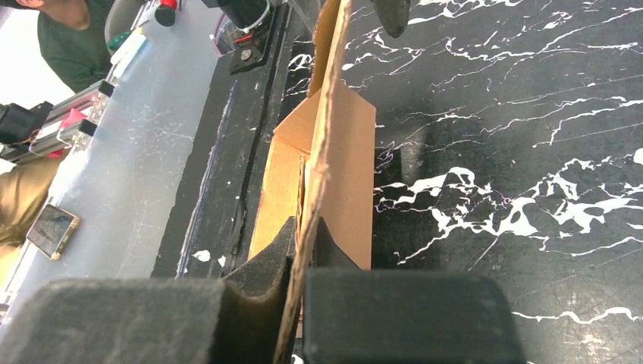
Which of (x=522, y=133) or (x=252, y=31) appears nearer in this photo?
(x=522, y=133)

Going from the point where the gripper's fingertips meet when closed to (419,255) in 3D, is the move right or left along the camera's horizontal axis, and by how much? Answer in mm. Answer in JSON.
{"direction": "right", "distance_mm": 82}

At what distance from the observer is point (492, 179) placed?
0.798 feet

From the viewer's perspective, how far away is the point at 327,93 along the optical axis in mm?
113

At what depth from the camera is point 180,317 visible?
3.1 centimetres

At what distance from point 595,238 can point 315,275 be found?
0.768ft

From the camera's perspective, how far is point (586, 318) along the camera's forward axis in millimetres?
185

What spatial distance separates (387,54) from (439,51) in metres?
0.057

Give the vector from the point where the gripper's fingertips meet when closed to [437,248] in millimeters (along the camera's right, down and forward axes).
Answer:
(93, 29, 94)

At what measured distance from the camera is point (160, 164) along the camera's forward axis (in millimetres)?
506

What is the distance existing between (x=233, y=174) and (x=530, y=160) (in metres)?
0.313

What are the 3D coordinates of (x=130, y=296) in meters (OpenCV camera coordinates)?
(-0.019, 0.011, 0.032)

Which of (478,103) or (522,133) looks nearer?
(522,133)

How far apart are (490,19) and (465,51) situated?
3.8 cm

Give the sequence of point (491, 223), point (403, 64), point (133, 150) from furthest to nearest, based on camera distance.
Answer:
point (133, 150), point (403, 64), point (491, 223)

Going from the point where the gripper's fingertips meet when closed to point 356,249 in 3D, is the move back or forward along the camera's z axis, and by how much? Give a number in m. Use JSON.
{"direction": "forward", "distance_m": 0.053}

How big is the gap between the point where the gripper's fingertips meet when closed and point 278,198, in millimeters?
144

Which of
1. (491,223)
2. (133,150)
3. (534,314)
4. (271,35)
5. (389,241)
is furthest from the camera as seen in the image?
(133,150)

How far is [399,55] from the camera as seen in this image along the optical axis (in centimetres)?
34.2

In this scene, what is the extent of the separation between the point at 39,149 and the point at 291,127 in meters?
0.894

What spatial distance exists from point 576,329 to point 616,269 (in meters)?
0.042

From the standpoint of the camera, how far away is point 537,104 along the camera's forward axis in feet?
0.815

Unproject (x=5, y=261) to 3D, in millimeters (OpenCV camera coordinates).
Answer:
(-699, 168, 719)

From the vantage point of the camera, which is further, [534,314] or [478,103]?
[478,103]

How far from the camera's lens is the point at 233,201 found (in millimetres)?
388

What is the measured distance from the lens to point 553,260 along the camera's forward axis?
204 millimetres

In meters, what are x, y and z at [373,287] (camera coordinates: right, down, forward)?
(0.005, 0.010, 0.033)
